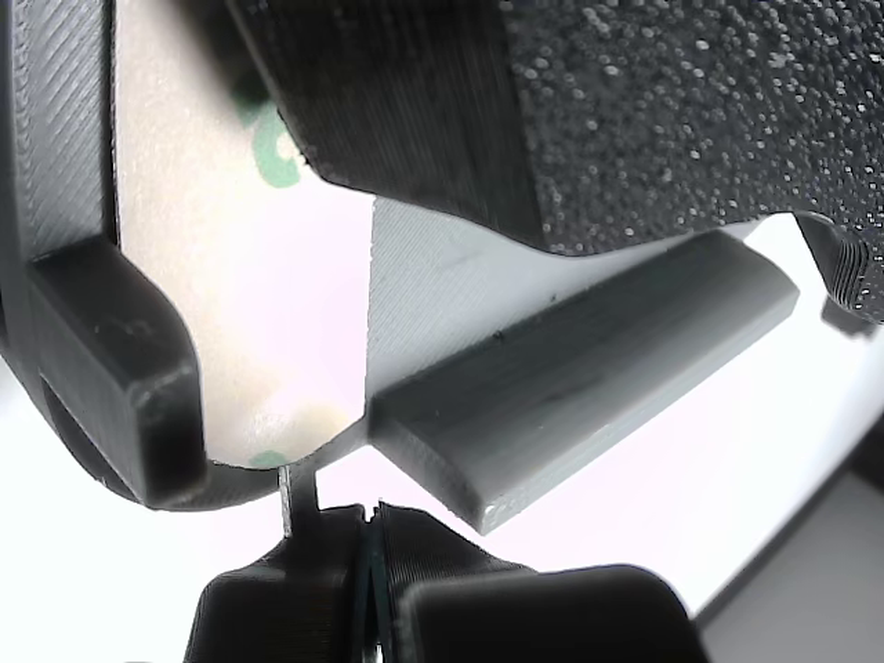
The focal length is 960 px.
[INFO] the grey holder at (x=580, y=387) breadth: 0.9 in
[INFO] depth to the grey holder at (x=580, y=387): 5.2 in
